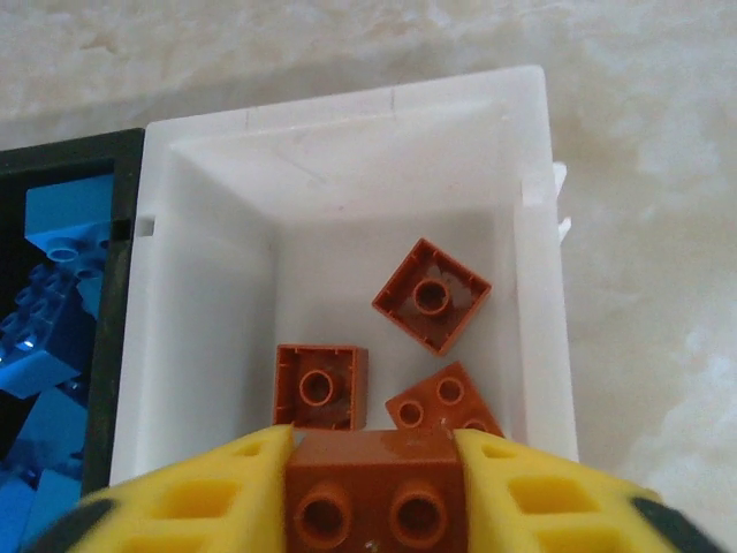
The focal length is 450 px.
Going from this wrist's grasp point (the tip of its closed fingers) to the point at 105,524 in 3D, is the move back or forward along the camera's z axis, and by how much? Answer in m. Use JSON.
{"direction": "back", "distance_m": 0.036}

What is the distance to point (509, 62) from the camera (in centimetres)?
20.1

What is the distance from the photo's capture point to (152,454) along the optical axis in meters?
0.13

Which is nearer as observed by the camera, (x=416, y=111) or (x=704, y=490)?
(x=416, y=111)

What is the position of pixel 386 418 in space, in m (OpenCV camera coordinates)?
(0.007, 0.055, 0.183)

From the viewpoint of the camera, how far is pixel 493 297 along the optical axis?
181 mm

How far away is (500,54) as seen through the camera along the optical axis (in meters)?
0.20

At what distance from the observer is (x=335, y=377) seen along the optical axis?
170mm

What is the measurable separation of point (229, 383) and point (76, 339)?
7.7 centimetres

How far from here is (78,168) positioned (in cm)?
15.2

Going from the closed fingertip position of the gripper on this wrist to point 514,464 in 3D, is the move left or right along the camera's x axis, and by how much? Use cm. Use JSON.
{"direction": "right", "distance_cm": 2.3}

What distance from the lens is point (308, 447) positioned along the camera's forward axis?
90 mm

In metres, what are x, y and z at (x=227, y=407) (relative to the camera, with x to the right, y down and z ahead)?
(-0.051, 0.045, 0.163)

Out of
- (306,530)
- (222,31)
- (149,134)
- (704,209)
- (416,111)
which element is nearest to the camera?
(306,530)

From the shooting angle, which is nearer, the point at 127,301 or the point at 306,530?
the point at 306,530

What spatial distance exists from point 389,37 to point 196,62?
10.9 centimetres

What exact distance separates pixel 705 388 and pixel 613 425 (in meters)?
0.03

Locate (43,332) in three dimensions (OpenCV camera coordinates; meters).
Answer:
(-0.131, 0.020, 0.180)

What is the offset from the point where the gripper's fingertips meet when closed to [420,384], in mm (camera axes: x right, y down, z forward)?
(18, 1, 67)

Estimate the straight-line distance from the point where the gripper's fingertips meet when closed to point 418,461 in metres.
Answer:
0.02

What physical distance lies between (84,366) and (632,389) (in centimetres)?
21.8

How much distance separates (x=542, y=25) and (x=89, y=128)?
0.25 m

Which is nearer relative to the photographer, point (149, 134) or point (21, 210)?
point (149, 134)

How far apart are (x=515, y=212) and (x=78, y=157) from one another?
0.14m

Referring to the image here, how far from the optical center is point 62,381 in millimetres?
191

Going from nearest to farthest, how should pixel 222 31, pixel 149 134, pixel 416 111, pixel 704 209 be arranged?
pixel 416 111 → pixel 149 134 → pixel 704 209 → pixel 222 31

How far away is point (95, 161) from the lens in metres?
0.15
